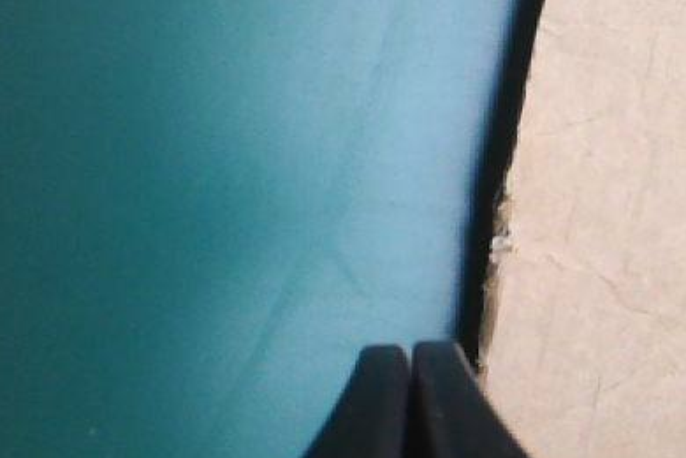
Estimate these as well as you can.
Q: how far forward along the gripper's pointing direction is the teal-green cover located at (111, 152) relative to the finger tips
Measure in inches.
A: That'd be 4.5 inches.
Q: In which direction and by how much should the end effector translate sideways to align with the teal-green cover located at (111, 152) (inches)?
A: Roughly 3.0 inches left for the teal-green cover located at (111, 152).
